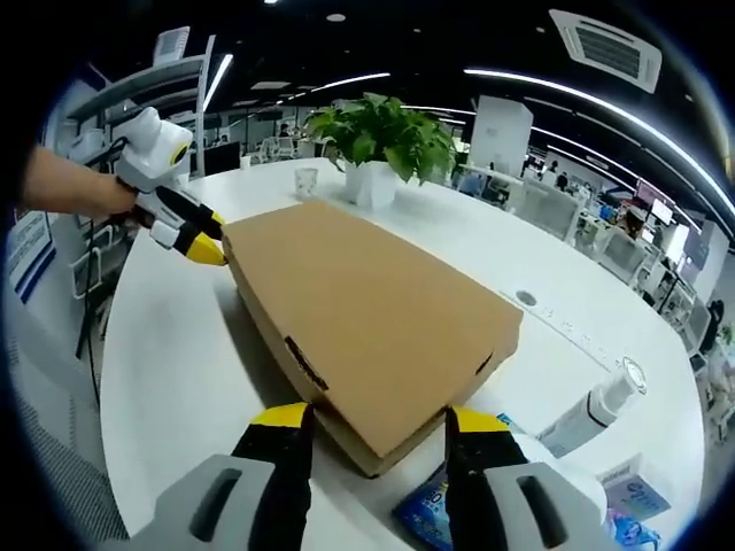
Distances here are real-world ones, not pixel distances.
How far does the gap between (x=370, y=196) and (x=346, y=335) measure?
0.53 metres

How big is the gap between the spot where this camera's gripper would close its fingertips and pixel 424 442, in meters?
0.08

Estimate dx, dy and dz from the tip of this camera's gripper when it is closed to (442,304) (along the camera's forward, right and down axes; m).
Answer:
(0.024, 0.029, -0.049)

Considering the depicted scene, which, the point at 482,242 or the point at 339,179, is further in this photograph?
the point at 339,179

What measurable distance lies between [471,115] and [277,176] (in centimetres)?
568.2

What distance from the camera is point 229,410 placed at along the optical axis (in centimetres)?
16.2

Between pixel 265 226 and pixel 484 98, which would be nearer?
pixel 265 226

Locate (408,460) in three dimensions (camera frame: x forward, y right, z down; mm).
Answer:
(154, 22, 128)

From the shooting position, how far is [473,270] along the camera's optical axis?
401mm

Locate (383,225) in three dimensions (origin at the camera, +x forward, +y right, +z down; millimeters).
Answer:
(510, 9, -149)

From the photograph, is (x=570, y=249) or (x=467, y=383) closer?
(x=467, y=383)

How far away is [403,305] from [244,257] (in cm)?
13.6

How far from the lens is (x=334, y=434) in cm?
10.9

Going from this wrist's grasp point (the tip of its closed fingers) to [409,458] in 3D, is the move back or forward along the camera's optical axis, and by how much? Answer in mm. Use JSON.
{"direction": "forward", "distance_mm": 27}

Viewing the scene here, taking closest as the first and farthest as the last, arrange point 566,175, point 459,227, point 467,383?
point 467,383, point 459,227, point 566,175

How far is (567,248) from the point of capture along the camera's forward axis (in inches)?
25.51

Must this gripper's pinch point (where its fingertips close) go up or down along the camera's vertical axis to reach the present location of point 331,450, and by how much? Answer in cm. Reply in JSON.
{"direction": "down", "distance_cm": 6.3}

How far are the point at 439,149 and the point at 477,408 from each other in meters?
0.54

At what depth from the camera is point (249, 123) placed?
453.9cm

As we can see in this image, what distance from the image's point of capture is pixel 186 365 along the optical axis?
18.4cm

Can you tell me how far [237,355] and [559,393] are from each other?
357 mm

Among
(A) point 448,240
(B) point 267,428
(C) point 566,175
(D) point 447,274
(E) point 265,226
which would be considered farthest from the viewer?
(C) point 566,175

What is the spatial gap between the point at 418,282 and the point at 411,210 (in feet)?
1.69

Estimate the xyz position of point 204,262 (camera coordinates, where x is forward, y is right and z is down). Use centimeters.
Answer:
(20.2, -17.9, -3.3)

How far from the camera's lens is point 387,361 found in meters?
0.12

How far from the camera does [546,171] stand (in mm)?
3764

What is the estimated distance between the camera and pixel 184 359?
0.19 meters
